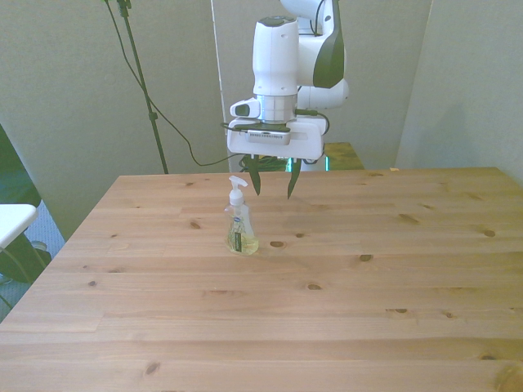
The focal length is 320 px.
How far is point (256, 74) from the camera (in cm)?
59.2
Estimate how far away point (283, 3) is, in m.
0.763
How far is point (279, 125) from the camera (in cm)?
62.3
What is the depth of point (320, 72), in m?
0.626
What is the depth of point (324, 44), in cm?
61.5
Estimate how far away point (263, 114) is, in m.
0.607
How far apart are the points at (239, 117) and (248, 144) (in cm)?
6.0
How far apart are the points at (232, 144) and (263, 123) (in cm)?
8.7
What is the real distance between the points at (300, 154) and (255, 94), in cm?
14.7
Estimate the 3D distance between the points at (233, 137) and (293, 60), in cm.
19.4
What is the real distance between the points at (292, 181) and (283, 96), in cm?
18.0
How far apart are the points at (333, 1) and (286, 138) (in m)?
0.318
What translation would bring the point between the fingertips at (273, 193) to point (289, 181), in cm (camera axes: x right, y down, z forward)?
3.3, -2.6, -3.6
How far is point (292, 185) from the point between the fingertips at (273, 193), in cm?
5.6
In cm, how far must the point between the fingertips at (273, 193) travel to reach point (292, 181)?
6.0
